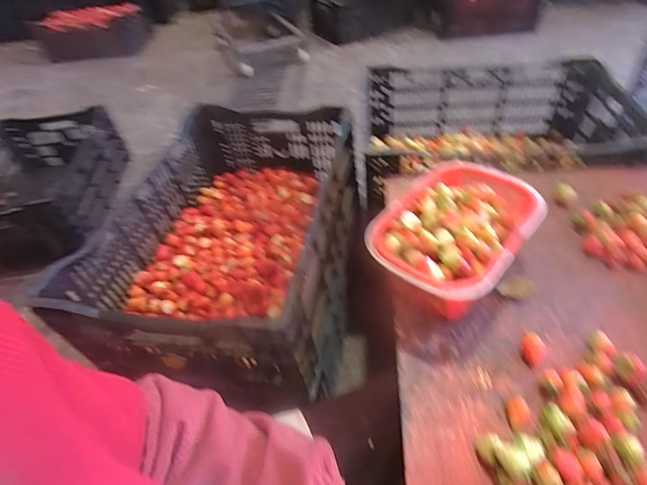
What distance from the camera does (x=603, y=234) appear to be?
0.56 meters

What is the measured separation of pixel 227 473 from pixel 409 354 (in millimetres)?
262

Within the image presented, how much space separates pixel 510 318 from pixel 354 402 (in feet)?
0.79

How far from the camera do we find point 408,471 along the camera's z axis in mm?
408

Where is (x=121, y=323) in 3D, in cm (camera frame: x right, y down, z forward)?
(-27.3, 11.1, 56.0)

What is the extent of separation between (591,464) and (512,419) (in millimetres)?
80

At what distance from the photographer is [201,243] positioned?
791 mm

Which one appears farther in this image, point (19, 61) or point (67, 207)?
point (19, 61)

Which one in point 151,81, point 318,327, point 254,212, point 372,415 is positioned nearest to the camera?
point 372,415

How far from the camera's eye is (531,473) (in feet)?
1.20

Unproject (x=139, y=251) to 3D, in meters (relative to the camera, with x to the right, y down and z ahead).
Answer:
(-0.348, 0.017, 0.780)

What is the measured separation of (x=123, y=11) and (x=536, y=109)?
90.08 inches

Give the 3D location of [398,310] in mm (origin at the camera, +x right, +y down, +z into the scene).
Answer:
(104, 93, 528)

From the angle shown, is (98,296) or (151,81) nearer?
(98,296)

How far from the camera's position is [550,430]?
1.296ft

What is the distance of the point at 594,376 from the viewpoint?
0.42 meters

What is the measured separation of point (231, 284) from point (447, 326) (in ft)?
1.25

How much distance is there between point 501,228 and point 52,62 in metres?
2.61

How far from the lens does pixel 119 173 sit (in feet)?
4.99

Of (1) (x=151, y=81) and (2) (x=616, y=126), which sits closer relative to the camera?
(2) (x=616, y=126)

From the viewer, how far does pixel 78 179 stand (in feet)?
4.17

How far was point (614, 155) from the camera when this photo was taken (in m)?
0.68

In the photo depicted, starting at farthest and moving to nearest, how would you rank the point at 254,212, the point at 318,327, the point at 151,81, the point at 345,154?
the point at 151,81, the point at 254,212, the point at 345,154, the point at 318,327
